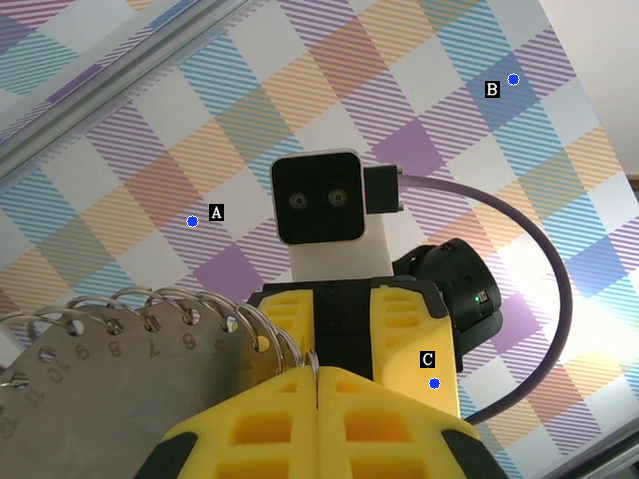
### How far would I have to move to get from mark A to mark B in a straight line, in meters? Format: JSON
{"value_m": 0.553}

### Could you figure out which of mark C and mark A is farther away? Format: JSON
{"value": "mark A"}

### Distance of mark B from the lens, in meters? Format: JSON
{"value_m": 0.607}

